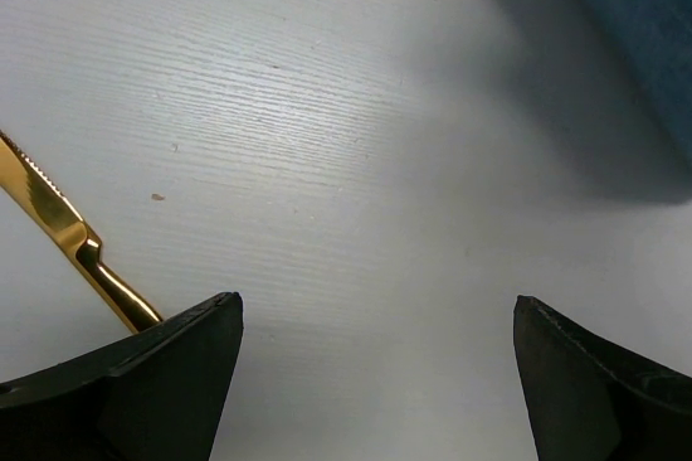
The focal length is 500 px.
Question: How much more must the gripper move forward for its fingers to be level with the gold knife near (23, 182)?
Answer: around 4.1 in

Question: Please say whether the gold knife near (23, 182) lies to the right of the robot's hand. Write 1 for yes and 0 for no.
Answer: 0

